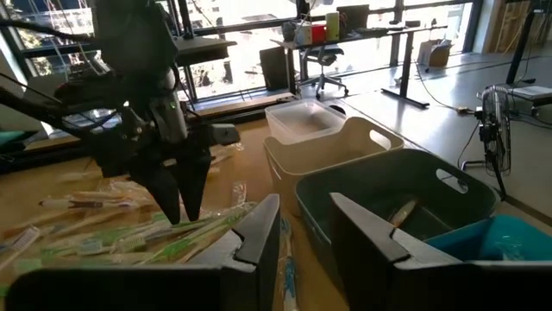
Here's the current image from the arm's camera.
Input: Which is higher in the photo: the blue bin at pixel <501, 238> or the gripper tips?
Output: the gripper tips
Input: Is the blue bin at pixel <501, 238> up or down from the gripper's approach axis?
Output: down
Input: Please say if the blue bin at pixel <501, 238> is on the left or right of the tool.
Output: right
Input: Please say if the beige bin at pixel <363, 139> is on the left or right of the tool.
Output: right
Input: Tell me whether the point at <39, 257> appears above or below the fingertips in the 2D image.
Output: below
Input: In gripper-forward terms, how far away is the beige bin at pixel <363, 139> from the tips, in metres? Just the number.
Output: 0.396
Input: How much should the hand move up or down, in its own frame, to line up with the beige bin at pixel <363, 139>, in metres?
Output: down by 0.097
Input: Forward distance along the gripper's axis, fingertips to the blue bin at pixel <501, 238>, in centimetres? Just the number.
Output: 14.7
